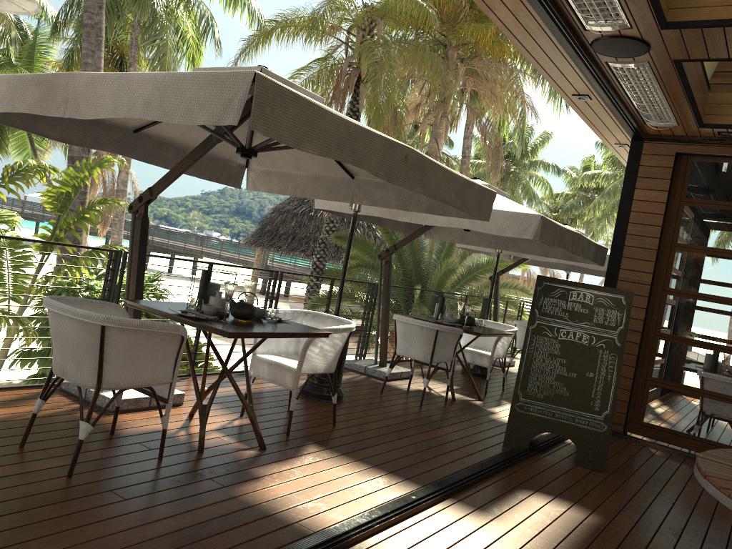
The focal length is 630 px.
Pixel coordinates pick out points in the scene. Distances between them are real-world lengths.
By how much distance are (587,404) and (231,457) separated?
2.83m

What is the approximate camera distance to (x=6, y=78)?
10.9ft

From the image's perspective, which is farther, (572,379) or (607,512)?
(572,379)

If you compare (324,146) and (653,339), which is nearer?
(324,146)

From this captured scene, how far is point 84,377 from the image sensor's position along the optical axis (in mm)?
3041

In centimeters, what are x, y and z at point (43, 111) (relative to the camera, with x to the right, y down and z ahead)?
(-158, -74, 311)

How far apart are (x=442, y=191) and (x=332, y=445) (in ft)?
6.02

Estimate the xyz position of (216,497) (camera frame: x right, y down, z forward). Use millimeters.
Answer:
(-721, 1133, 3049)

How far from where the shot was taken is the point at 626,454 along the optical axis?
5.52 meters

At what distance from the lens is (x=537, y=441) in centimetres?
525

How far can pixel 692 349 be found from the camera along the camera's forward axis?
240 inches

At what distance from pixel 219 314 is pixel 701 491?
3826 mm

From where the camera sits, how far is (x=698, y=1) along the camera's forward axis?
148 inches

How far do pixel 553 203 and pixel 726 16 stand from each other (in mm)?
55455

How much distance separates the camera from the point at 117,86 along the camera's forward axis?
279 centimetres

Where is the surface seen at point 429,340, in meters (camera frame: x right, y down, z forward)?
(0.60, 0.73, 5.91)

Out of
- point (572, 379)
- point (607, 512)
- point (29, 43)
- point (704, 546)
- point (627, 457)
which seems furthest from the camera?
point (29, 43)

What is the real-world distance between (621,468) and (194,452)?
11.0 ft

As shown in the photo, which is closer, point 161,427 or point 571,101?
point 161,427

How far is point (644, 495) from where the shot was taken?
439cm

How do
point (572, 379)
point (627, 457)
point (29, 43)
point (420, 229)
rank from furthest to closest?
point (29, 43)
point (420, 229)
point (627, 457)
point (572, 379)

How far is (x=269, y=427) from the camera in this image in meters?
4.35

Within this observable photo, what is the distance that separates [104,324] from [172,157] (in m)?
2.33
